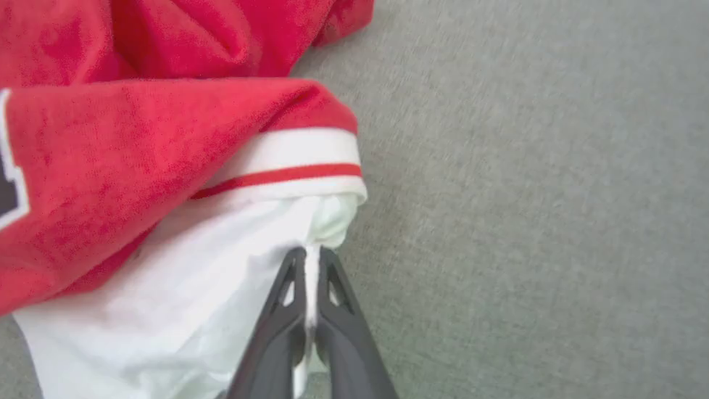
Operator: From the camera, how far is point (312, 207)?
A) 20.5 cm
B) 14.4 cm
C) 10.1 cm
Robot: C
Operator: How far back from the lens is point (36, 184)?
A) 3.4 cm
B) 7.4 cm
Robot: B
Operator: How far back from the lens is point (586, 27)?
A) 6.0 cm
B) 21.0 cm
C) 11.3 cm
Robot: B
